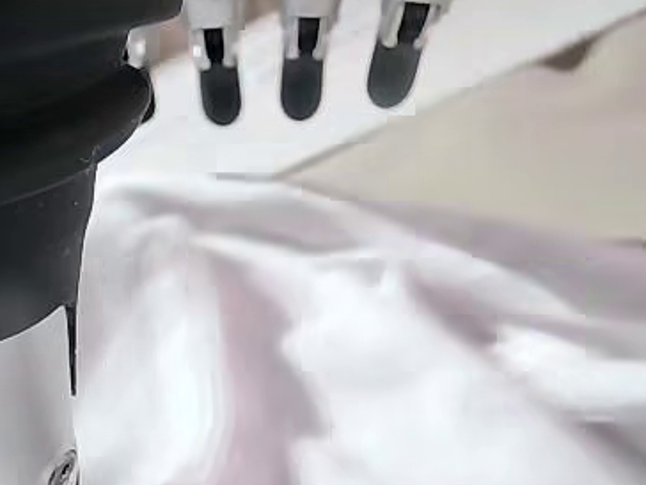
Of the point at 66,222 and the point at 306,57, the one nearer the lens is the point at 66,222.
